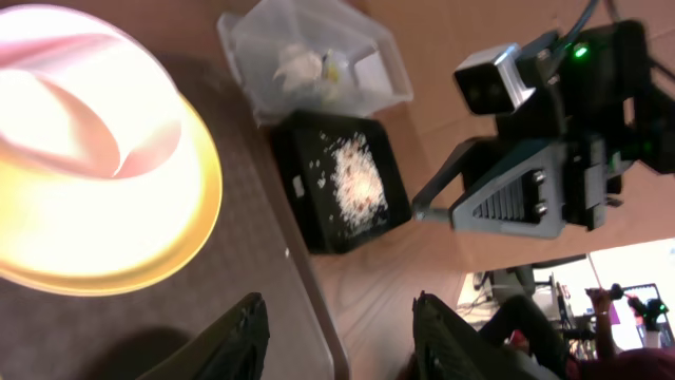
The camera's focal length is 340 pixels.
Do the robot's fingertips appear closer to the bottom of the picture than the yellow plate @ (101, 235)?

Yes.

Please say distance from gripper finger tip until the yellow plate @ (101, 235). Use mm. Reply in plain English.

The gap between the jaw tips and the yellow plate @ (101, 235) is about 224 mm.

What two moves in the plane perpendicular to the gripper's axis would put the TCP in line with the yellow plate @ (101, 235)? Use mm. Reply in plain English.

Aligning the claw with the yellow plate @ (101, 235) in the end effector's frame takes 170 mm left and 63 mm down.

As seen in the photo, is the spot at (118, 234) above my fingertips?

Yes.

